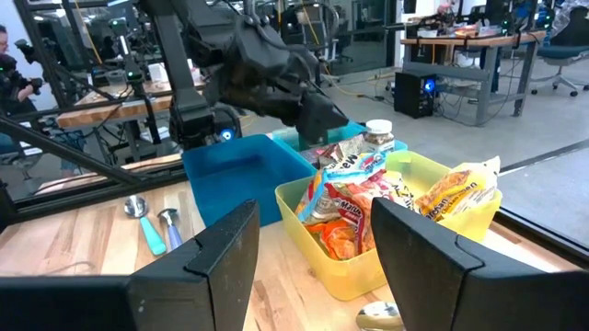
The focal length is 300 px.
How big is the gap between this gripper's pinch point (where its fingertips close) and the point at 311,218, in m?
0.293

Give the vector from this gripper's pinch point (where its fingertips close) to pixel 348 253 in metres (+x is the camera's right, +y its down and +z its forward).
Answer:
(0.058, 0.091, 0.256)

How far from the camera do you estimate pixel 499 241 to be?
0.394m

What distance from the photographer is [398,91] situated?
3548 mm

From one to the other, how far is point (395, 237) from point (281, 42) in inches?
13.12

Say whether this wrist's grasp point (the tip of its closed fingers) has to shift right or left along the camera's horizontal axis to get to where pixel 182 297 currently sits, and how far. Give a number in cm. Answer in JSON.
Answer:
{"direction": "left", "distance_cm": 2.8}

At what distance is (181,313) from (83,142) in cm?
178.3

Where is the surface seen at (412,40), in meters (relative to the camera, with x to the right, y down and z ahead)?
(1.394, -1.421, 3.449)

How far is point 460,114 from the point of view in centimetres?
328.9

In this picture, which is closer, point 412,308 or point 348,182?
point 412,308

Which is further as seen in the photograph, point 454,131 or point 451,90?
point 451,90

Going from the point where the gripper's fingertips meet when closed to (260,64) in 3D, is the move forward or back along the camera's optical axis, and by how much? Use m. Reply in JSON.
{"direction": "forward", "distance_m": 0.233}

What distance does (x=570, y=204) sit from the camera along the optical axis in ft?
5.717

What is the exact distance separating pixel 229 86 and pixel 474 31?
11.128ft

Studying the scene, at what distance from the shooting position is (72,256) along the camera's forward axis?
451 mm

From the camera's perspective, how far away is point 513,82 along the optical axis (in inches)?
135.01

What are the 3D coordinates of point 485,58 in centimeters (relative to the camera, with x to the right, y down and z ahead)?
(190.3, -103.6, 292.3)

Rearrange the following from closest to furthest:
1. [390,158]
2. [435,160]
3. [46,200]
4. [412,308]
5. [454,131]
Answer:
[412,308]
[390,158]
[46,200]
[435,160]
[454,131]

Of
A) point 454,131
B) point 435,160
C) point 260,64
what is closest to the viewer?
point 260,64

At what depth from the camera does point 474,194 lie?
35.1cm

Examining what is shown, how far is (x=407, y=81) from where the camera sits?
3387mm

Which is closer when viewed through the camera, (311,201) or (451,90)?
(311,201)

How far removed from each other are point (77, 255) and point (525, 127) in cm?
356.4

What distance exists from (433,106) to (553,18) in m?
1.617

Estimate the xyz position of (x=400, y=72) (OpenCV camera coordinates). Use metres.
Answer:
(1.263, -1.065, 3.479)

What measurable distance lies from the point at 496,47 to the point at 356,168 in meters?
3.294

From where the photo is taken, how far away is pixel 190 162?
2.065 ft
